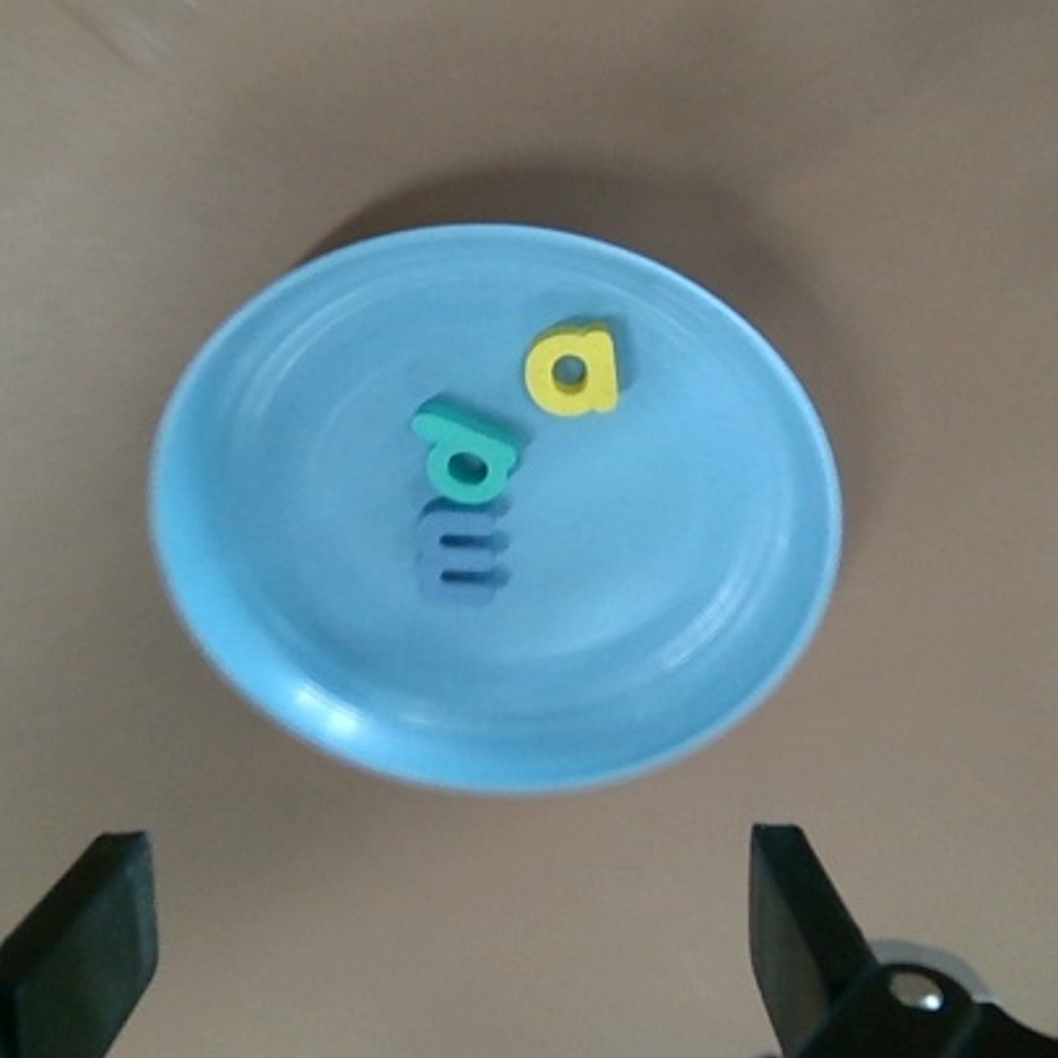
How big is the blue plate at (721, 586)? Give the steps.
Real size ≈ 19.5 cm
Edges: (152, 508), (840, 508)
Size in the image = 840 − 152 = 688 px
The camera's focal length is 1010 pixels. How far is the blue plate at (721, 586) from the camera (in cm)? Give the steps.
Distance from the camera = focal length × real size / size in the image = 1010 × 19.5 / 688 = 28.6 cm
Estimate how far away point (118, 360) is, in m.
0.295
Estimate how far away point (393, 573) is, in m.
0.324
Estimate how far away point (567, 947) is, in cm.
43.1
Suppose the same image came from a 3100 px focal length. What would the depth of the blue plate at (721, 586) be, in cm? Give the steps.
Distance from the camera = focal length × real size / size in the image = 3100 × 19.5 / 688 = 87.9 cm
